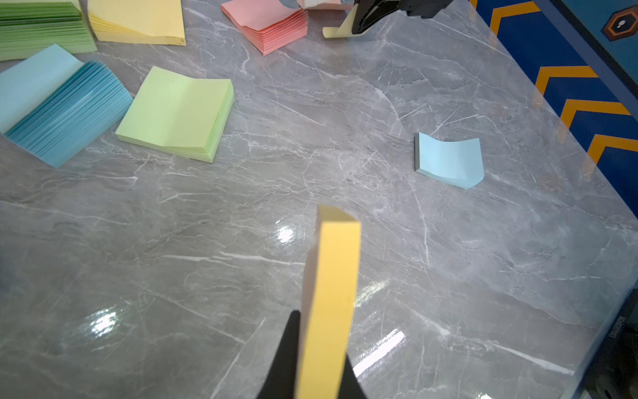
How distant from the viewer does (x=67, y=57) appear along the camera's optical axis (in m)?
0.190

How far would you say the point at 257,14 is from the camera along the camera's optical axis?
27.9 centimetres

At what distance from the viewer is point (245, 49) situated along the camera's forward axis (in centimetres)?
26.5

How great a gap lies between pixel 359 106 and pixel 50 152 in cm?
29.0

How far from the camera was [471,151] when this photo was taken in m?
0.278

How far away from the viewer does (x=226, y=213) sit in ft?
0.644

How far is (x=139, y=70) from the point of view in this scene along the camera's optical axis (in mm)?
218

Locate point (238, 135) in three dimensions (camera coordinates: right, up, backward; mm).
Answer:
(-74, 57, -225)

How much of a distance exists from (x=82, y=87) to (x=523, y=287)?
465 mm

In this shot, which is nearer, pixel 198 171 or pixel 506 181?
pixel 198 171

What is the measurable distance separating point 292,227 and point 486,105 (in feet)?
1.268

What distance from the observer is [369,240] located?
22.6 centimetres

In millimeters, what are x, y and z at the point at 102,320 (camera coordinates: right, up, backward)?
(-141, -79, -150)

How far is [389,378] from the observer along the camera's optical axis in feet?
0.620

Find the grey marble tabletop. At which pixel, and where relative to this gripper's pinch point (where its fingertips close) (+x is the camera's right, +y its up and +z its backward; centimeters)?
[449, 276], offset (14.7, -3.1, -14.4)

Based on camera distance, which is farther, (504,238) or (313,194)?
(504,238)

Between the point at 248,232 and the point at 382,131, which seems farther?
the point at 382,131

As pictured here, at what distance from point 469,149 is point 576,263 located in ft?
0.707
